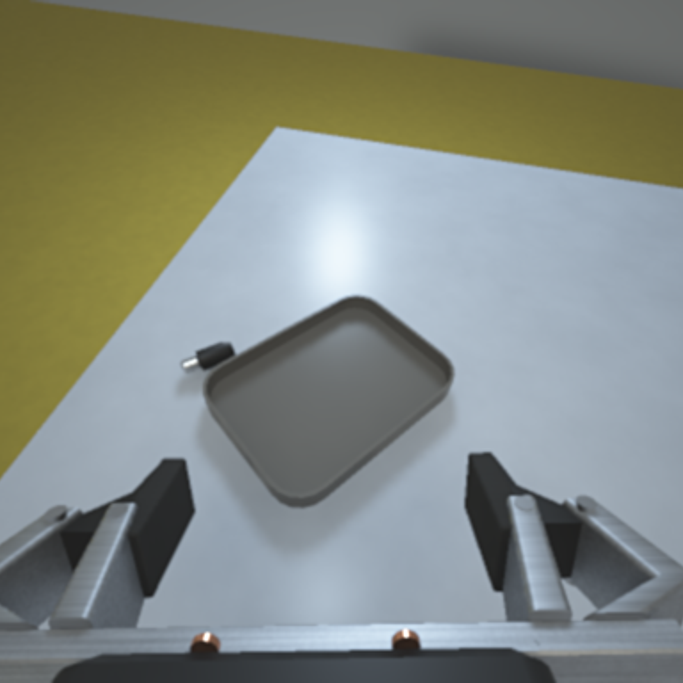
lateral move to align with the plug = 4.3 inches left
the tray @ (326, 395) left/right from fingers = 0.6 inches left
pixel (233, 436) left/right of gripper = left
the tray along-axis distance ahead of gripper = 7.7 inches
